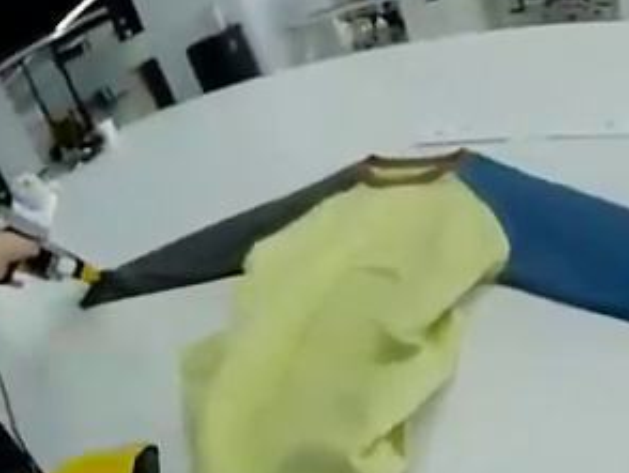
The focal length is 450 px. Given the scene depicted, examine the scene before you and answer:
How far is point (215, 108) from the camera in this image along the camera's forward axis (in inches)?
50.81

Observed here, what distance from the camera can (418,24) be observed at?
2237 millimetres

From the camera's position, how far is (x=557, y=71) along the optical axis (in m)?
0.648

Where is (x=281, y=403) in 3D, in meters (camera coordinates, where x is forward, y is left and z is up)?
(0.330, 0.029, -0.126)

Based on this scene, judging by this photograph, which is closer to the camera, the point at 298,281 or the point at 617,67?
the point at 298,281

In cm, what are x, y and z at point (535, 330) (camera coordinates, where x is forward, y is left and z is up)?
(29.1, -15.6, -6.8)

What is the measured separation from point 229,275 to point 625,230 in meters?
0.416

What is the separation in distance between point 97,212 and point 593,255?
98.6 cm

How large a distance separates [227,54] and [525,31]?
217.3 centimetres

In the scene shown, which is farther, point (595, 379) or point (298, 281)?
point (298, 281)

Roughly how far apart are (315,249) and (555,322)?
0.797 feet

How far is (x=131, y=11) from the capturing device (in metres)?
3.099

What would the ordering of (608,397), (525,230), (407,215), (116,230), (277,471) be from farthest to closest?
(116,230)
(407,215)
(525,230)
(277,471)
(608,397)

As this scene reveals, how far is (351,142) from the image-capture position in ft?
2.247

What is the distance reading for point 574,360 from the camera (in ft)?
0.843

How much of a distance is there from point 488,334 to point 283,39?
301.0 cm

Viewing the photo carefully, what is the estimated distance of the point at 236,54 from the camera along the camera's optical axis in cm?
273.6

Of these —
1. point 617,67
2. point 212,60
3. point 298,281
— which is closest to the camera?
point 298,281

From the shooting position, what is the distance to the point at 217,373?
14.79 inches

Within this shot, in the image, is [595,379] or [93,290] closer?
[595,379]

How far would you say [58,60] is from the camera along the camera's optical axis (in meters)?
5.250

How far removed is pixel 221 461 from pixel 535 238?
0.311 m

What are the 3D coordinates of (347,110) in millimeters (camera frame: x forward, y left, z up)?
(812, -55, 232)
